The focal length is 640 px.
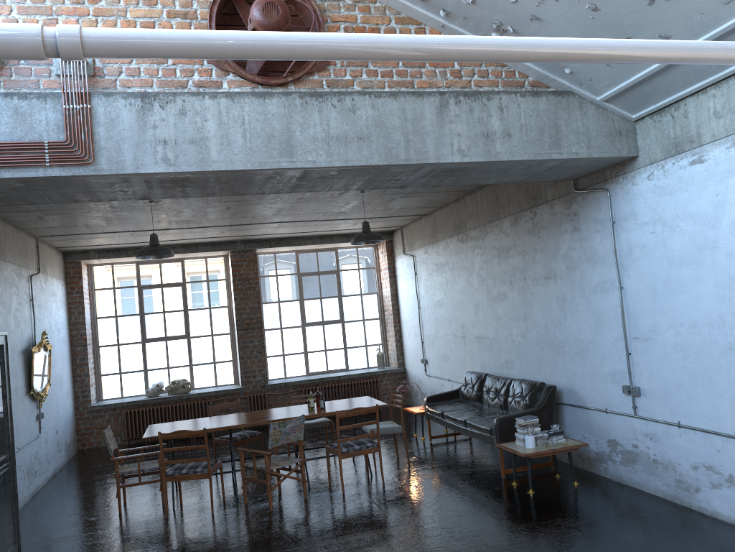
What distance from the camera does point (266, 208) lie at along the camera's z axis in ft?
32.7

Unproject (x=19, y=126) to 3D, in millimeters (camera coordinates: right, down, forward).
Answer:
(-2688, -1149, 4911)

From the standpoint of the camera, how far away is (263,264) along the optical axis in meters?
14.4

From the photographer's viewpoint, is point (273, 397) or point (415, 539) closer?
point (415, 539)

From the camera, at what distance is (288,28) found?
5364 mm

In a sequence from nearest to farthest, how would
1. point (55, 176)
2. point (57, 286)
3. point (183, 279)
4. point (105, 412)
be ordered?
point (55, 176)
point (57, 286)
point (105, 412)
point (183, 279)

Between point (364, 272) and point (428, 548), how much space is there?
9.69 metres

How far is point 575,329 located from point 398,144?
3.48 metres

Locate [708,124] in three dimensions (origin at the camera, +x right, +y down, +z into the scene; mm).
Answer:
(2929, -1300, 5475)

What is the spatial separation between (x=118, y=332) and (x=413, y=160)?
987 cm

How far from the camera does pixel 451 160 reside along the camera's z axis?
581cm

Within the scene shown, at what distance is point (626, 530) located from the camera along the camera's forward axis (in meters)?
5.62

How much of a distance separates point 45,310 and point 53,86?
6.65 metres

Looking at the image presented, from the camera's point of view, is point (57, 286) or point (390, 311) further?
point (390, 311)

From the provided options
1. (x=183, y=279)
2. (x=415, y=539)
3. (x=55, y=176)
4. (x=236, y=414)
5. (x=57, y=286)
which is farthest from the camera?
(x=183, y=279)

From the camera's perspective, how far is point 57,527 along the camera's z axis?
7.38m

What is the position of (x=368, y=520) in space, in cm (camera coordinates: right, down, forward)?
(1, 252, 657)

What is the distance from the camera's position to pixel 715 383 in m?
5.63

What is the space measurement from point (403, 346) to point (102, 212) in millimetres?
7328

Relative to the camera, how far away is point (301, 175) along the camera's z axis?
226 inches

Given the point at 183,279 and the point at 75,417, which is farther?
the point at 183,279

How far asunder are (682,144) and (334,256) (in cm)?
979

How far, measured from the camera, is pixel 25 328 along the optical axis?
938 centimetres
